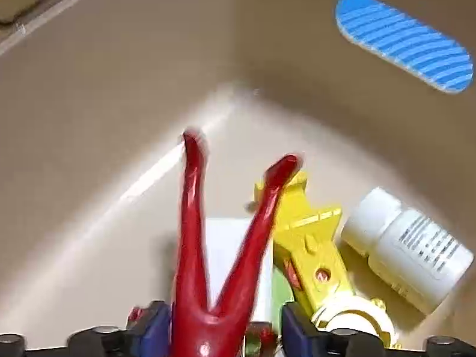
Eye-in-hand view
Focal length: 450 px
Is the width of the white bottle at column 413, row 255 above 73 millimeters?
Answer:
no
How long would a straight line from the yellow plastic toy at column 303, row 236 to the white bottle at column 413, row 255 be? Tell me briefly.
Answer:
About 54 millimeters.
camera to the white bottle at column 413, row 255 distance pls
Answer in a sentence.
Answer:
It's 195 millimeters away.
